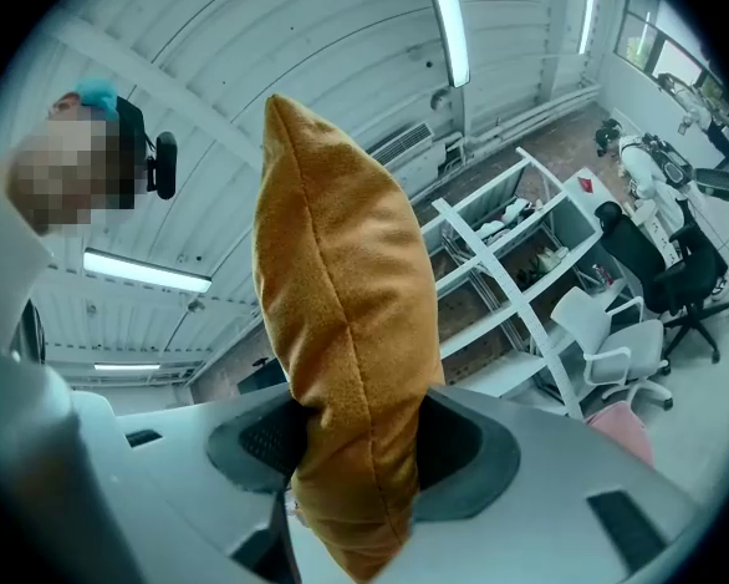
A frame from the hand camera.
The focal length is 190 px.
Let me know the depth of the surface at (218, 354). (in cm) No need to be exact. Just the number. 304
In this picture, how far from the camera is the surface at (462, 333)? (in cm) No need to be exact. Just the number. 145
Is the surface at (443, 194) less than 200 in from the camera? Yes
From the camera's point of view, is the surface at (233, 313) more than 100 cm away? Yes
